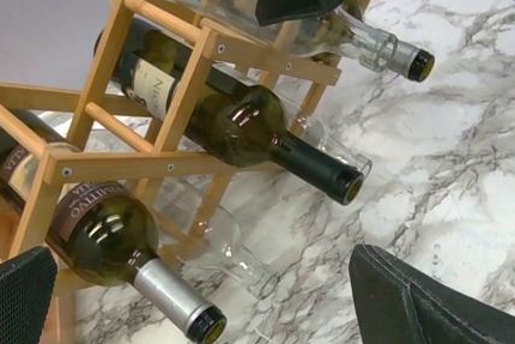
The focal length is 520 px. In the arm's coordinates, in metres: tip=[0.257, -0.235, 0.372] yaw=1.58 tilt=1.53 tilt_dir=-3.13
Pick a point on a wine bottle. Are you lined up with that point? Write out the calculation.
Wine bottle: at (103, 231)
Spot straight below the gripper: below the picture
Offset right in the picture ≈ -0.103 m
Offset up in the picture ≈ 0.132 m
Picture right, in the arm's axes = (cos(yaw), sin(yaw)) = (cos(1.58), sin(1.58)) = (-0.009, 1.000)
Picture up, in the arm's axes = (-sin(yaw), cos(yaw)) = (-1.000, -0.009)
Move = offset right · picture right + offset up · picture up = -0.103 · (-0.009, 1.000) + 0.132 · (-1.000, -0.009) = (-0.131, -0.104) m
Goal = tip + move = (0.257, -0.235) + (-0.131, -0.104) = (0.126, -0.339) m
Distance to move = √((-0.131)² + (-0.104)²) = 0.167 m
Lined up (within 0.02 m)? 0.167 ≥ 0.02, so no
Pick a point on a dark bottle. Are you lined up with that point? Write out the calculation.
Dark bottle: at (237, 125)
Spot straight below the gripper: below the picture
Offset right in the picture ≈ -0.002 m
Offset up in the picture ≈ 0.229 m
Picture right, in the arm's axes = (cos(yaw), sin(yaw)) = (cos(1.58), sin(1.58)) = (-0.009, 1.000)
Picture up, in the arm's axes = (-sin(yaw), cos(yaw)) = (-1.000, -0.009)
Move = offset right · picture right + offset up · picture up = -0.002 · (-0.009, 1.000) + 0.229 · (-1.000, -0.009) = (-0.229, -0.004) m
Goal = tip + move = (0.257, -0.235) + (-0.229, -0.004) = (0.028, -0.239) m
Distance to move = √((-0.229)² + (-0.004)²) = 0.229 m
Lined up (within 0.02 m)? 0.229 ≥ 0.02, so no
